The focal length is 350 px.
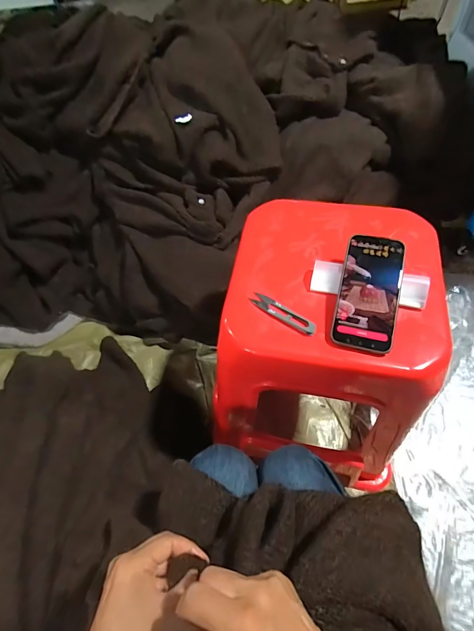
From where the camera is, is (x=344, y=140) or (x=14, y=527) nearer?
(x=14, y=527)

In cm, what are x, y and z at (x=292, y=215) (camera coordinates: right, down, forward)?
(9.3, -16.9, 59.0)

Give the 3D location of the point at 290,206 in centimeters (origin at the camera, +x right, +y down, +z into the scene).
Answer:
(9.2, -18.7, 60.2)

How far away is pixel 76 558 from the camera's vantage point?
2.036 feet

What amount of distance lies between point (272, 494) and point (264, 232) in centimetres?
38.0

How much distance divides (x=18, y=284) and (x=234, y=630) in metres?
1.047

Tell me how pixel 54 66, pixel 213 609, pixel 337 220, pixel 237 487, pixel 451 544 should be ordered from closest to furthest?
pixel 213 609
pixel 237 487
pixel 337 220
pixel 451 544
pixel 54 66

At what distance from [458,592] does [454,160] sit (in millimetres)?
997

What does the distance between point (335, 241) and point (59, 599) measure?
2.471 feet

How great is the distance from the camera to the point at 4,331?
107.3 cm

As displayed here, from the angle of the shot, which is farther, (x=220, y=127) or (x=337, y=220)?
(x=220, y=127)

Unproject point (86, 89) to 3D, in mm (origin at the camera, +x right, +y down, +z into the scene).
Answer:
(-386, -582, 901)

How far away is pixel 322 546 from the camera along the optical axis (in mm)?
358

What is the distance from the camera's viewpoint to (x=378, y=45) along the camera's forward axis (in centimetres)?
93.9

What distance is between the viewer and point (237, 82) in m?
0.854

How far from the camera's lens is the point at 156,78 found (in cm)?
88.5

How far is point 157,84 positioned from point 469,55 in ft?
3.563

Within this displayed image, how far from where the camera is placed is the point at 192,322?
0.992 m

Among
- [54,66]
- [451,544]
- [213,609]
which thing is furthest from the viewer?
[54,66]

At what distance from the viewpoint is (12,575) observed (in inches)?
23.04

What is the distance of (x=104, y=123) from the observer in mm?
871

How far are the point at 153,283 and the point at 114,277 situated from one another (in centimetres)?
11.8

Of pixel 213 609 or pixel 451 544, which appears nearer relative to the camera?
pixel 213 609
